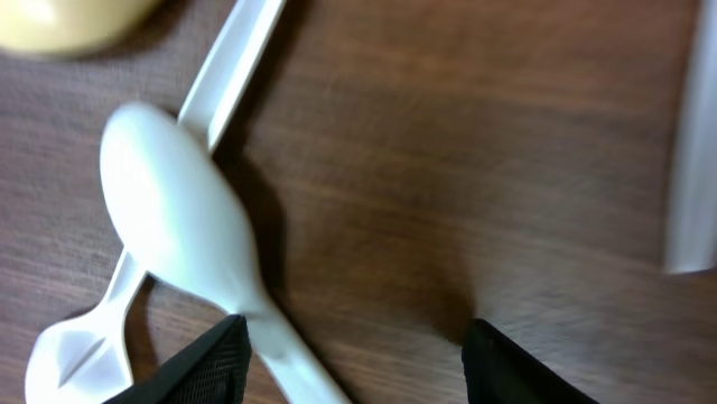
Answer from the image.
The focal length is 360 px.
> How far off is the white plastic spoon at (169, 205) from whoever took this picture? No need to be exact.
8 cm
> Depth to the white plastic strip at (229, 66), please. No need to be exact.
8 cm
